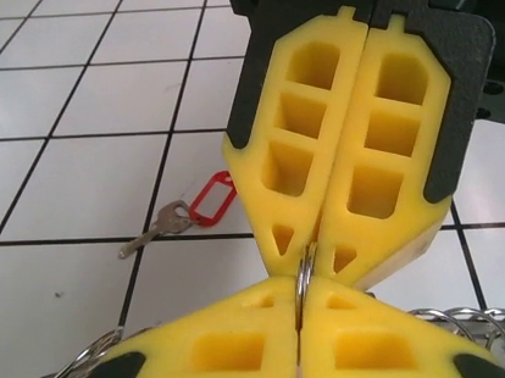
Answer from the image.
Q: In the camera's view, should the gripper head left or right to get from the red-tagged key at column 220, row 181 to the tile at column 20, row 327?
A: Left.
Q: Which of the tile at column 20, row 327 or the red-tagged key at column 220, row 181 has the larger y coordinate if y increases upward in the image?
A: The red-tagged key.
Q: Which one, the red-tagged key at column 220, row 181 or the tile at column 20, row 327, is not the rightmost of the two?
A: The tile.
